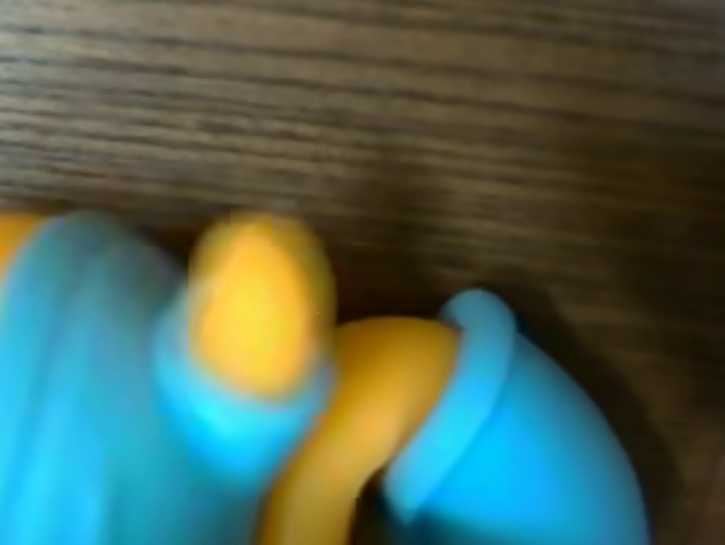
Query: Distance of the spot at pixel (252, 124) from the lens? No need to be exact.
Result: around 4 in
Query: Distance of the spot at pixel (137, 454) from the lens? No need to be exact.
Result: around 3 in
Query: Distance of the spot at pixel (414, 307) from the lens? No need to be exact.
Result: around 4 in
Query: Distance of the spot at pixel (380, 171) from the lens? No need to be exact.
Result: around 4 in
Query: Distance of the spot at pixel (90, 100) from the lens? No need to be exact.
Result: around 4 in
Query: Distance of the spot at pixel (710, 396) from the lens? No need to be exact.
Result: around 5 in
